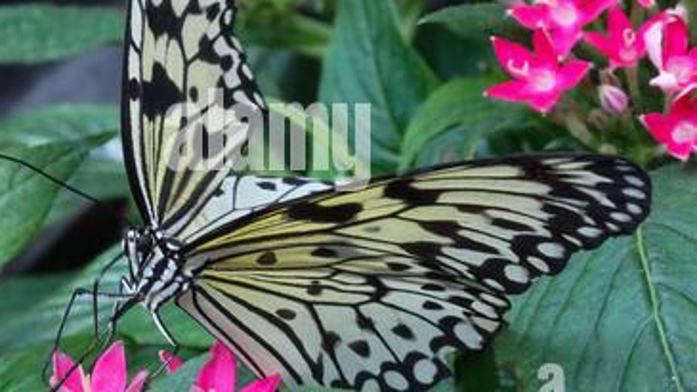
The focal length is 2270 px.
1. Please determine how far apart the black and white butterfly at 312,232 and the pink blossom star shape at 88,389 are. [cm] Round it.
It comes to 3 cm.
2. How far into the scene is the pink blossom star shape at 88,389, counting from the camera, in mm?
264 mm.
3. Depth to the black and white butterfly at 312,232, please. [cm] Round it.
About 27 cm.
